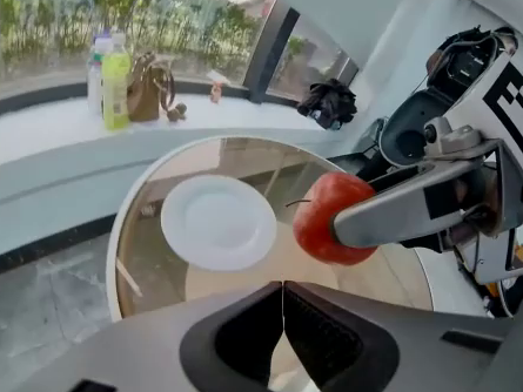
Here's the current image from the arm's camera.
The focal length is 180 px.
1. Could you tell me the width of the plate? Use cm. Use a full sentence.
The plate is roughly 15 cm across.
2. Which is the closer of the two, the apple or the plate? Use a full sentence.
Between the apple and the plate, the lens is nearest to the apple.
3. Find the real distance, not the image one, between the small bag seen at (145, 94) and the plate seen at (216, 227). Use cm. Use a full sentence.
A string stretched from the small bag to the plate would measure 44 cm.
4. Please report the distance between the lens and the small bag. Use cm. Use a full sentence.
The scene depth at the small bag is 36 cm.
